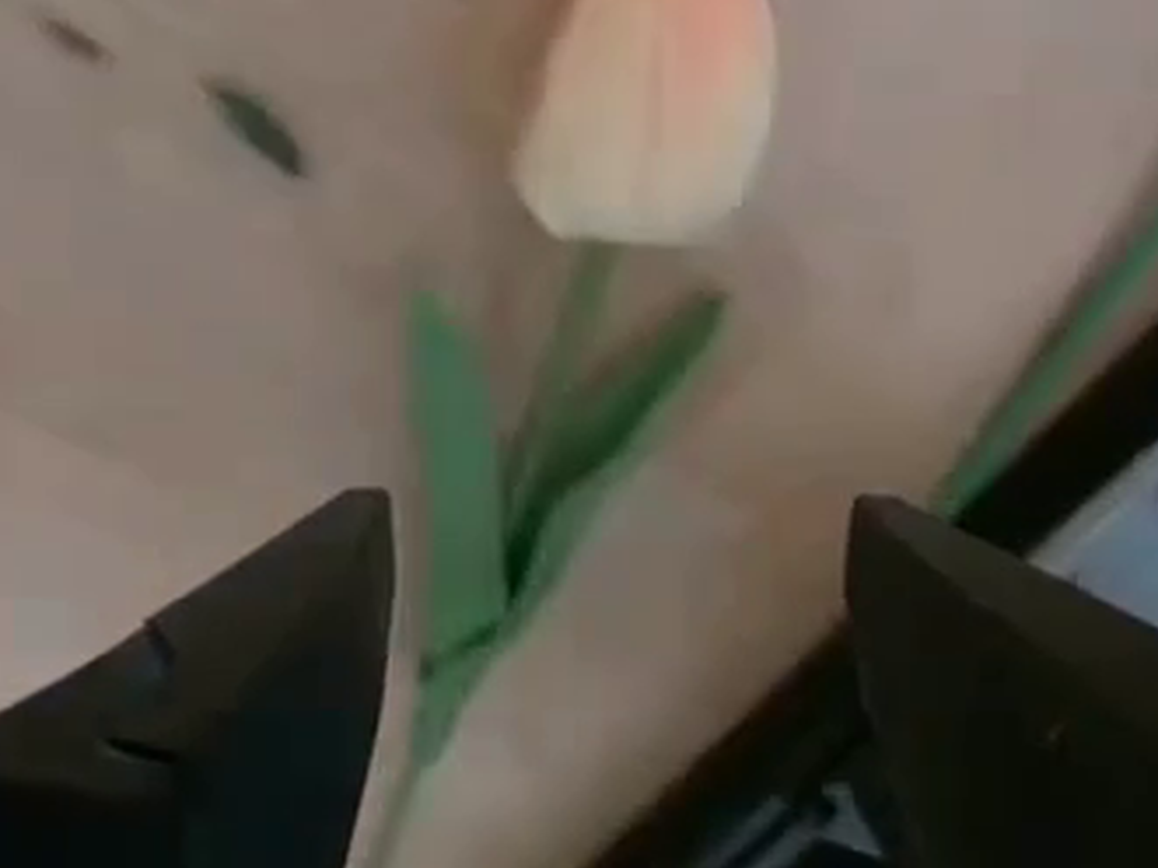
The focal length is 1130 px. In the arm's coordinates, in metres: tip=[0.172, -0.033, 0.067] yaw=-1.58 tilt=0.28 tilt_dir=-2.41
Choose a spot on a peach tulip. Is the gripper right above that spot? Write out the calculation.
Peach tulip: at (669, 141)
Spot straight below the gripper: (487, 181)
Gap right in the picture ~ 0.025 m
Gap up in the picture ~ 0.009 m
Picture right, in the arm's axes = (cos(yaw), sin(yaw)) = (cos(-1.58), sin(-1.58)) = (-0.009, -1.000)
Picture up, in the arm's axes = (-sin(yaw), cos(yaw)) = (1.000, -0.009)
Move = gap right * picture right + gap up * picture up = 0.025 * (-0.009, -1.000) + 0.009 * (1.000, -0.009) = (0.009, -0.025) m
New position = tip + move = (0.172, -0.033) + (0.009, -0.025) = (0.181, -0.058) m
Length of the move = sqrt(0.009**2 + (-0.025)**2) = 0.027 m
Lined up (within 0.02 m)? 0.027 >= 0.02, so no
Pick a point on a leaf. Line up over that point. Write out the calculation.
Leaf: at (453, 407)
Spot straight below the gripper: (487, 181)
Gap right in the picture ~ -0.007 m
Gap up in the picture ~ -0.043 m
Picture right, in the arm's axes = (cos(yaw), sin(yaw)) = (cos(-1.58), sin(-1.58)) = (-0.009, -1.000)
Picture up, in the arm's axes = (-sin(yaw), cos(yaw)) = (1.000, -0.009)
Move = gap right * picture right + gap up * picture up = -0.007 * (-0.009, -1.000) + (-0.043) * (1.000, -0.009) = (-0.043, 0.007) m
New position = tip + move = (0.172, -0.033) + (-0.043, 0.007) = (0.129, -0.026) m
Length of the move = sqrt((-0.043)**2 + 0.007**2) = 0.044 m
Lined up already (within 0.02 m)? 0.044 >= 0.02, so no
